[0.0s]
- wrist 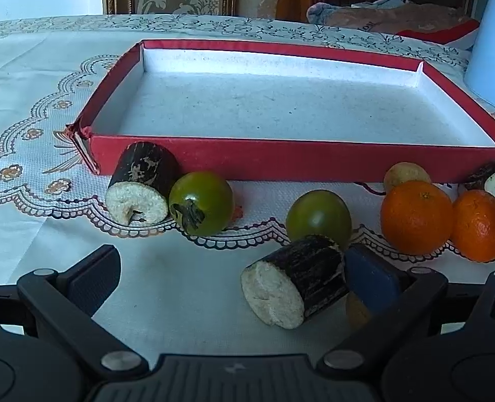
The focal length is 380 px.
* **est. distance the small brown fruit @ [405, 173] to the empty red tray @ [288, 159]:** 72 millimetres
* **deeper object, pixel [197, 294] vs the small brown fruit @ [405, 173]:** the small brown fruit @ [405, 173]
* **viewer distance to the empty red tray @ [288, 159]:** 218 millimetres
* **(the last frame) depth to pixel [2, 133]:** 254 millimetres
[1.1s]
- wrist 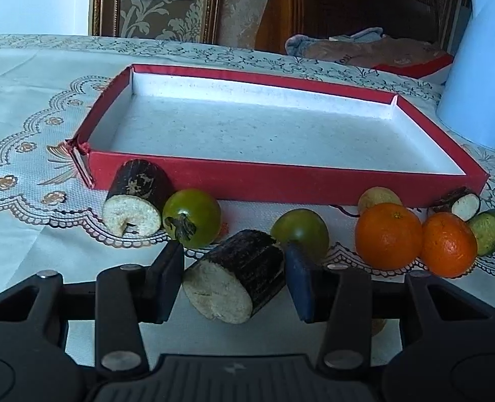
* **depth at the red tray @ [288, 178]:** 240 millimetres
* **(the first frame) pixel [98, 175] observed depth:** 225 millimetres
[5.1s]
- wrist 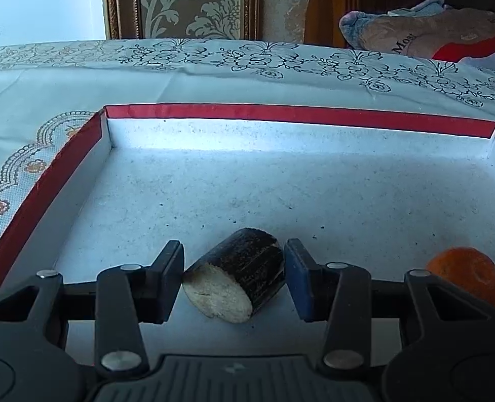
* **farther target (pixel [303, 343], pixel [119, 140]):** pixel [119, 140]
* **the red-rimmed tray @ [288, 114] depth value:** 255 millimetres
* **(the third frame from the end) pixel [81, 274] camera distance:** 106 millimetres
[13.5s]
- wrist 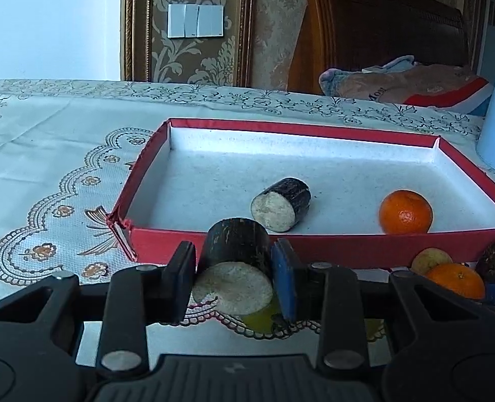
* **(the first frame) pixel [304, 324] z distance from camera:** 159 millimetres
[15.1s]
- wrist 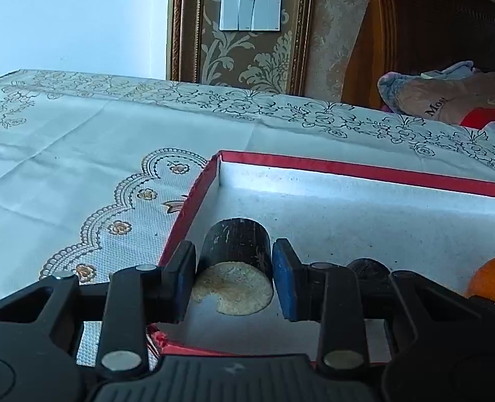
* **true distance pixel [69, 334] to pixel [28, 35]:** 803 millimetres
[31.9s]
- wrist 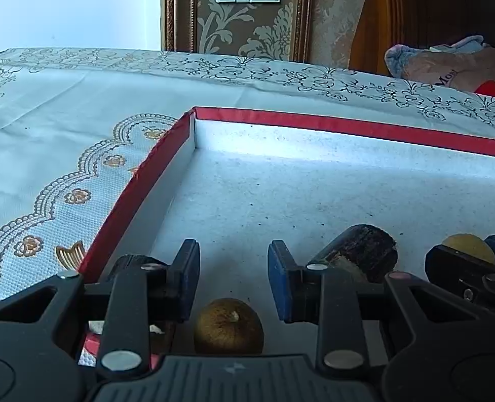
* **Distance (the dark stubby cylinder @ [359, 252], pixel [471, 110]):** 391 millimetres
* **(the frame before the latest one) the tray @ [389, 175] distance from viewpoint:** 316 millimetres
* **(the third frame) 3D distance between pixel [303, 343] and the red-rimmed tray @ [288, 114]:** 157 millimetres
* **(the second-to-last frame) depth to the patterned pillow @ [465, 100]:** 980 millimetres
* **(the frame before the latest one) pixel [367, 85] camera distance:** 1113 millimetres
